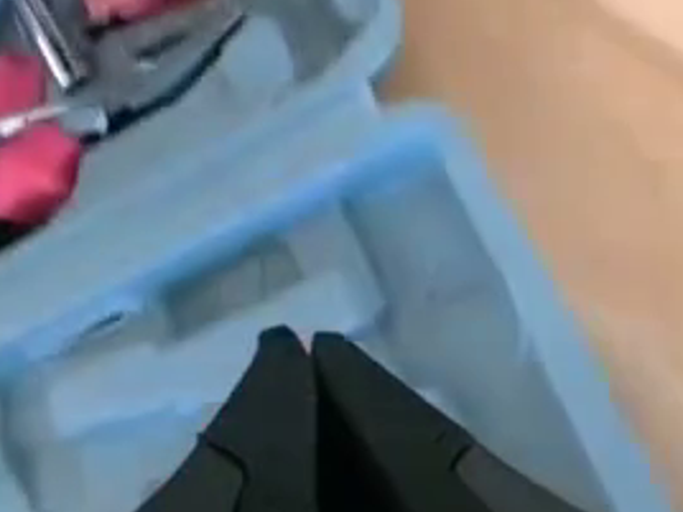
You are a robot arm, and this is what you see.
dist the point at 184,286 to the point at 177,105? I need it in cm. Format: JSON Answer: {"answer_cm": 4.4}
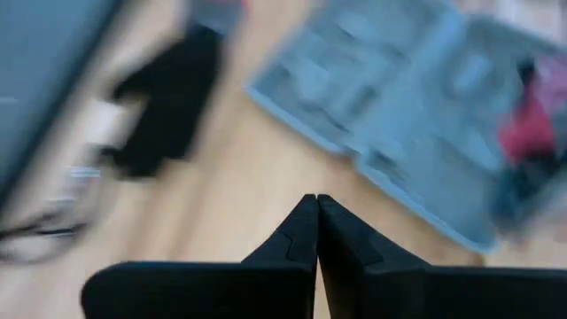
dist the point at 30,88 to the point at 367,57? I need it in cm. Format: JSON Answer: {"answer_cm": 38.5}
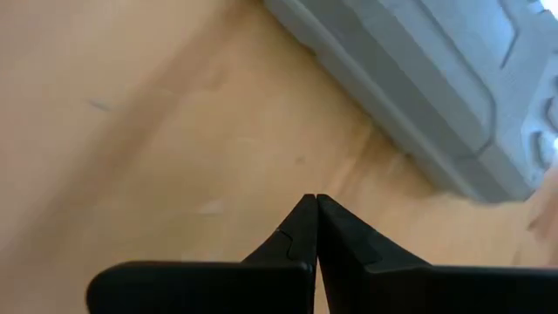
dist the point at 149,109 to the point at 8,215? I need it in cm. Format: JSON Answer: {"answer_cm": 6.2}
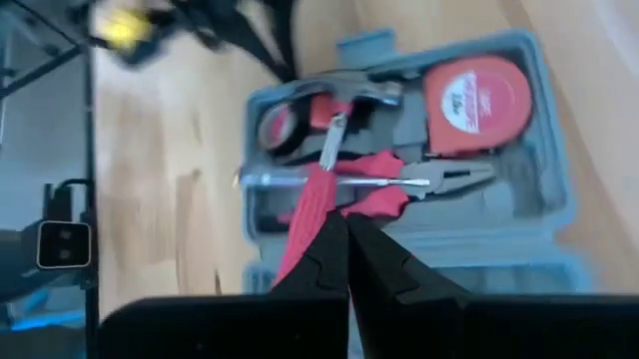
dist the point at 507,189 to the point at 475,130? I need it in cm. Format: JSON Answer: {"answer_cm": 3.8}
